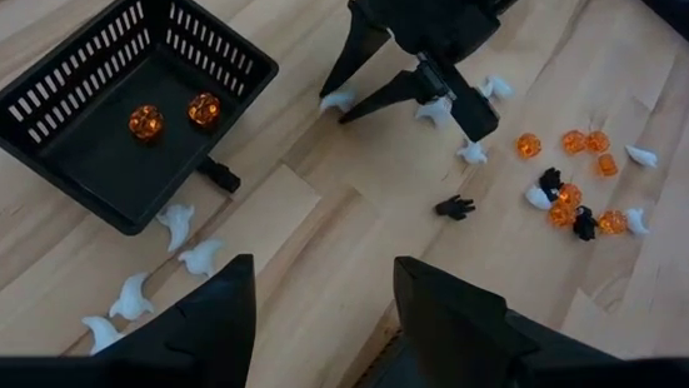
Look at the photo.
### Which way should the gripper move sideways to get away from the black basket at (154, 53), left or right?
Right.

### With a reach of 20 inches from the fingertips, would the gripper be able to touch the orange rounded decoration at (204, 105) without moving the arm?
Yes.

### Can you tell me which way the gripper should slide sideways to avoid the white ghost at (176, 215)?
Right.

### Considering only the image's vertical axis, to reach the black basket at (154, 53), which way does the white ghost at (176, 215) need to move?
Up.

